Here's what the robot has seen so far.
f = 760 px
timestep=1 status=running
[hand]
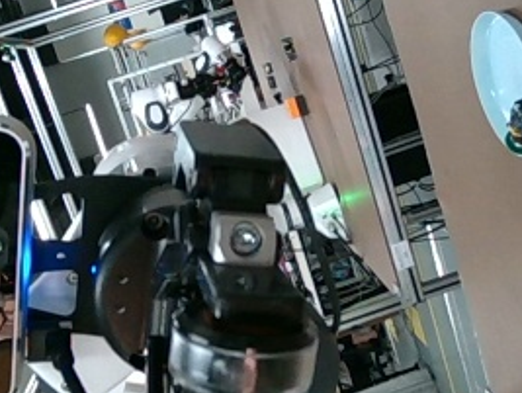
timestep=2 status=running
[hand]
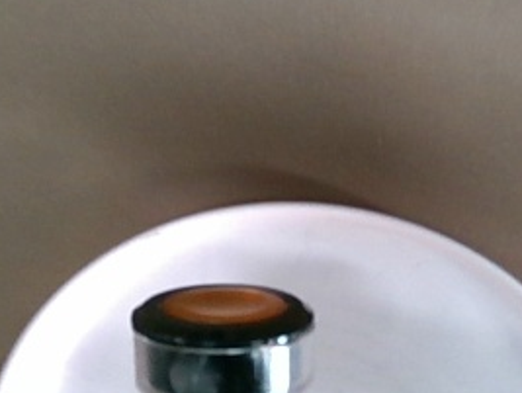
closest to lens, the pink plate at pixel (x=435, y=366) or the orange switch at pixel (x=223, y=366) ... the orange switch
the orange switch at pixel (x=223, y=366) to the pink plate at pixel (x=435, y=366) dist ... 0.098m
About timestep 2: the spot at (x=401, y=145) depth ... 0.208m
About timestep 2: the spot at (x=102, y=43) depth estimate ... 0.210m
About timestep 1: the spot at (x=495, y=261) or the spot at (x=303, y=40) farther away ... the spot at (x=303, y=40)
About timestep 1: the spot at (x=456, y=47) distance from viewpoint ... 1.085m
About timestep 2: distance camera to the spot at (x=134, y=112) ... 0.214m
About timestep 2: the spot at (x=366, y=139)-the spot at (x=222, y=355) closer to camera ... the spot at (x=222, y=355)
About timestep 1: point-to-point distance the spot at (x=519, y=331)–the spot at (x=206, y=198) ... 1.130m
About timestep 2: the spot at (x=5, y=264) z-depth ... 0.231m
